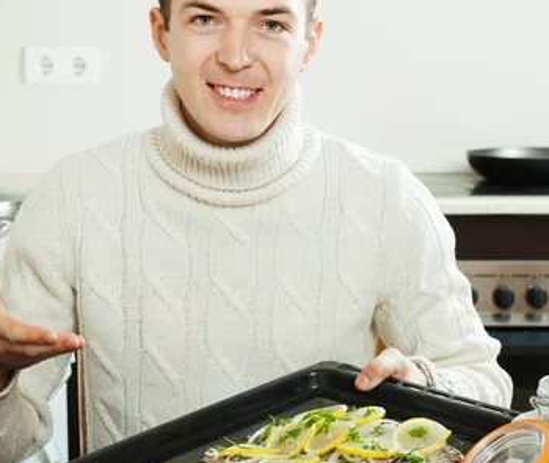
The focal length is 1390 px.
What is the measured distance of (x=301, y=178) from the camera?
203 cm

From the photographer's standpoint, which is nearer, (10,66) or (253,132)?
(253,132)

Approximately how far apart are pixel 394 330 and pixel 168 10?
22.2 inches

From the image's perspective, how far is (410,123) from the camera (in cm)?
373

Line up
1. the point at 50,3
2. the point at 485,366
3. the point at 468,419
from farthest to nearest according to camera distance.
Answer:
the point at 50,3
the point at 485,366
the point at 468,419

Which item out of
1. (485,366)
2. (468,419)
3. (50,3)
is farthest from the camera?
(50,3)

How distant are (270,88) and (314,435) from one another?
0.65m

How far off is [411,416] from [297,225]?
524mm

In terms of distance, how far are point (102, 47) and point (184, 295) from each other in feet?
6.05

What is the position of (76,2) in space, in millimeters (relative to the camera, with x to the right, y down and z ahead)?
(-528, -609, 3686)

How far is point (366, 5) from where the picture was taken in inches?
146

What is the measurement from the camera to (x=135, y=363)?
1969mm

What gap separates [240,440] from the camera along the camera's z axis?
4.96 feet

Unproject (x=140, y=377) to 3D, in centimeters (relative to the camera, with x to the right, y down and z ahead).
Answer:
(-19, 21, 197)

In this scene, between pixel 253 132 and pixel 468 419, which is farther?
pixel 253 132

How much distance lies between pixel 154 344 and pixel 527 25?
2058 mm

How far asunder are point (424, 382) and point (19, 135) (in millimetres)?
2255

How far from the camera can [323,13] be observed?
3707mm

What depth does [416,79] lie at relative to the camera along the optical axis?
372 cm

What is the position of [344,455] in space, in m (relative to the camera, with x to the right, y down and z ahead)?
(0.07, 0.22, 1.38)

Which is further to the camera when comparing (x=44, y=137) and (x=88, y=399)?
(x=44, y=137)

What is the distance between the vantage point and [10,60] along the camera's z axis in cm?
369

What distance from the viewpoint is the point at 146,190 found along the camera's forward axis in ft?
6.62
